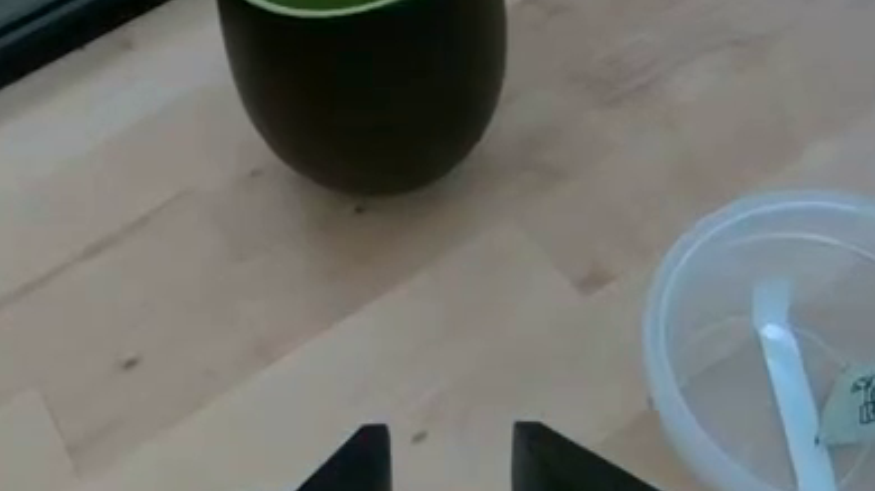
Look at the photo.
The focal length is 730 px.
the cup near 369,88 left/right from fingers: Left by 0.014 m
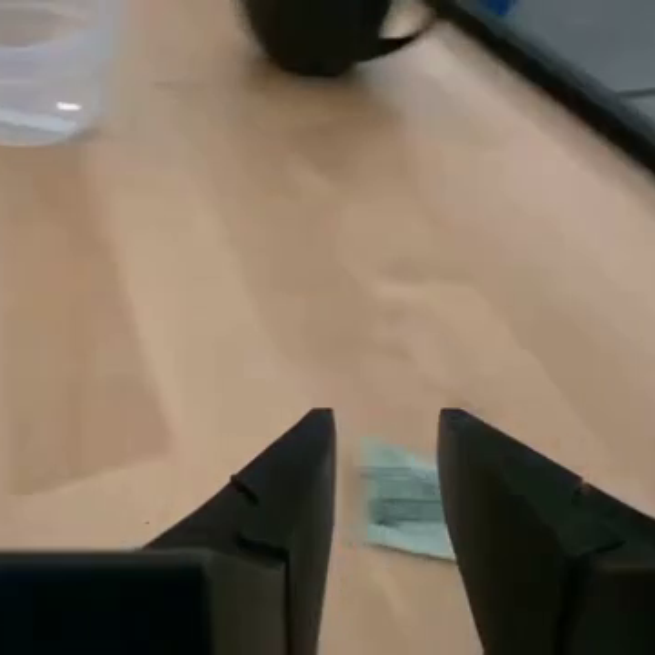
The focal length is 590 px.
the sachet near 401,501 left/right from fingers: Right by 0.012 m
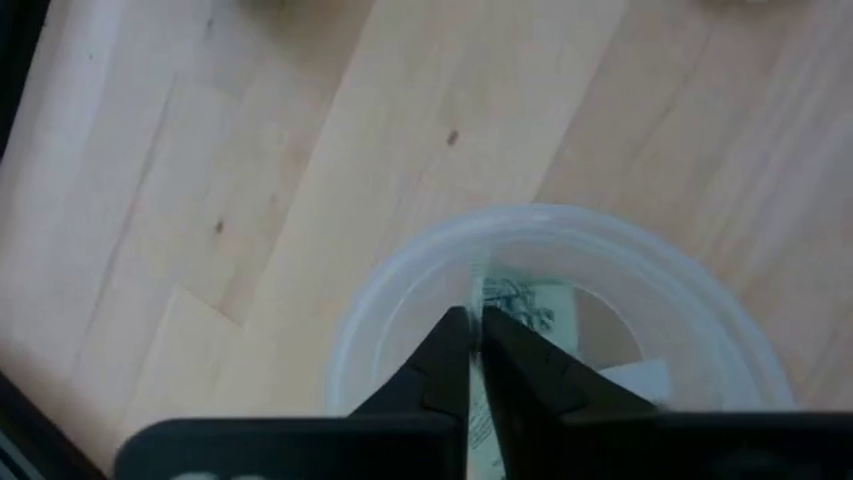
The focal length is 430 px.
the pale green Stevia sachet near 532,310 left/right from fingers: Right by 0.025 m
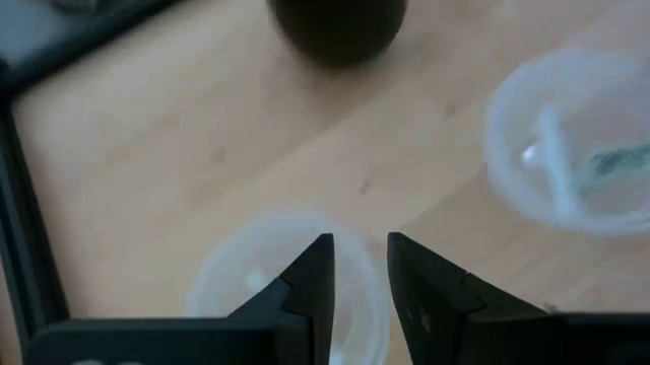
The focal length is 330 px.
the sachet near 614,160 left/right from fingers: Right by 0.179 m
